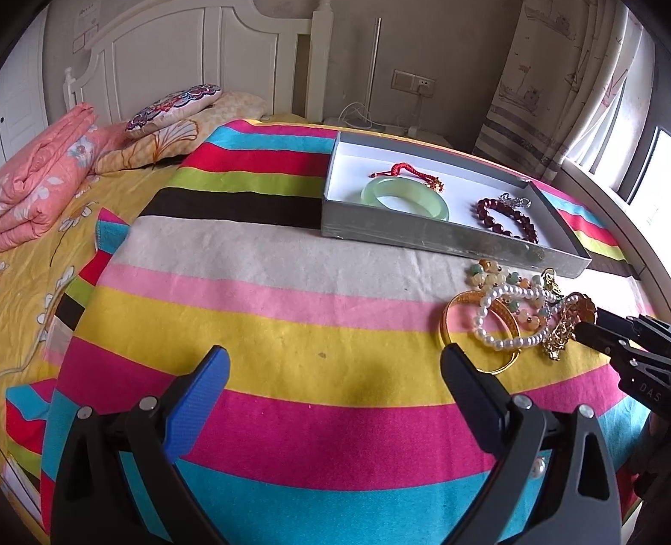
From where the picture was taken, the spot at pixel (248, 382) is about 12 cm away.
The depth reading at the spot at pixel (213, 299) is 15 cm.
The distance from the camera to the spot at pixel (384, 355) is 14 cm.
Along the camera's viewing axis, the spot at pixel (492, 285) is 18 cm out.
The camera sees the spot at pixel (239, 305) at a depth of 15 cm.
